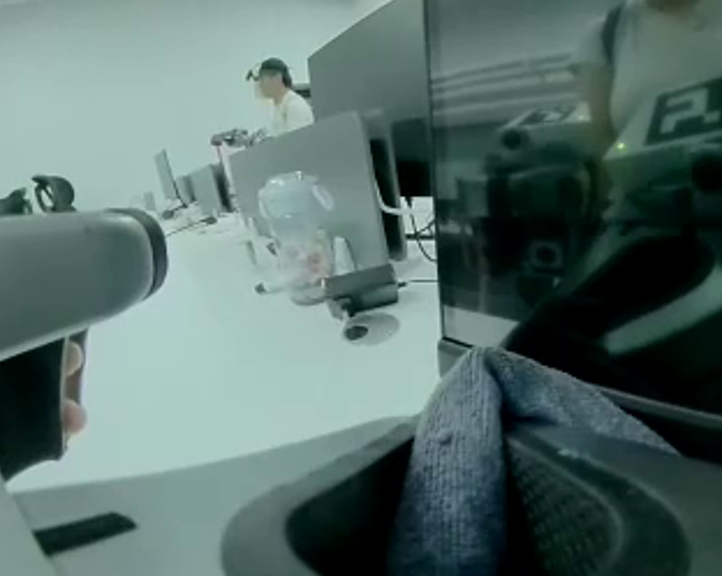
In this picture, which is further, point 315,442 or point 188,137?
point 188,137

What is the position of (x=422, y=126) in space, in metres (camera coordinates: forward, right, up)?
(0.521, 0.090, 0.262)

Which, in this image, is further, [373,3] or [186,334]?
[373,3]

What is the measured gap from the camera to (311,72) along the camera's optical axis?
817 millimetres

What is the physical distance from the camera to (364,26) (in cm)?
59.0

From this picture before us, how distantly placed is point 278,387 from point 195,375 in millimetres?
127

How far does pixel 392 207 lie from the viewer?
1.686ft

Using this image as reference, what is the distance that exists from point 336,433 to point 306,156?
1.609 feet

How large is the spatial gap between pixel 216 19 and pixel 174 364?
3862mm

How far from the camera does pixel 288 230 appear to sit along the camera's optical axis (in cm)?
48.3

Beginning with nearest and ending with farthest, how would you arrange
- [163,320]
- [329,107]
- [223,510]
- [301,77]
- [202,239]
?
[223,510], [163,320], [329,107], [202,239], [301,77]

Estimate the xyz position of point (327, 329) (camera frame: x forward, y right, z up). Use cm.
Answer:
(44.9, -4.2, -5.2)

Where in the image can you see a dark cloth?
(461,505)

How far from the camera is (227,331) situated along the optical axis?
508 mm

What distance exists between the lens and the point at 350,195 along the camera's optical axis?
53.8 cm

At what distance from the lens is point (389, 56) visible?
560mm

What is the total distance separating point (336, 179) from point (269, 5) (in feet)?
12.733

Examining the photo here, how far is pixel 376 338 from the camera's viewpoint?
40.0cm
